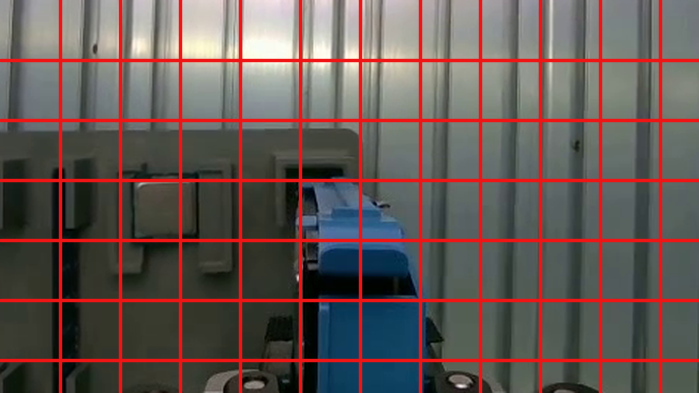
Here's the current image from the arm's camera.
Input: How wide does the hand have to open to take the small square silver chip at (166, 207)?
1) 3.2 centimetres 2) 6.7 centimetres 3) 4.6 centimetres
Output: 1
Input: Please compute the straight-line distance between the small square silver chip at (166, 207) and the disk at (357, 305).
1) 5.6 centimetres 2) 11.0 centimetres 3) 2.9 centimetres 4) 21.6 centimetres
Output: 4
